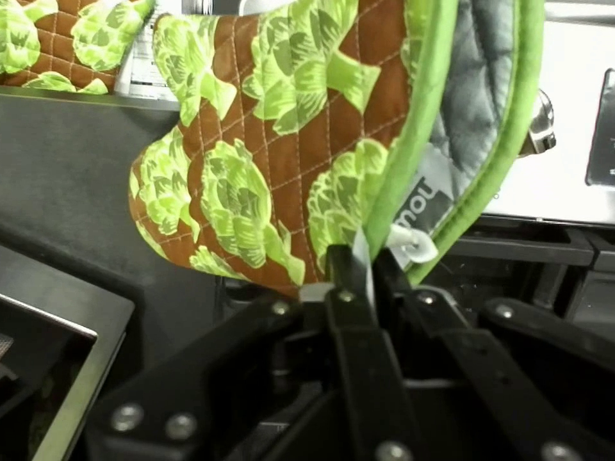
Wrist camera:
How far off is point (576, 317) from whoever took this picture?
That's 381 millimeters.
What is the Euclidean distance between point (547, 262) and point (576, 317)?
My estimate is 70 millimeters.
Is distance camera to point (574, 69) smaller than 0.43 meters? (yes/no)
yes
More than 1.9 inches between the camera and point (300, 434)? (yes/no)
yes
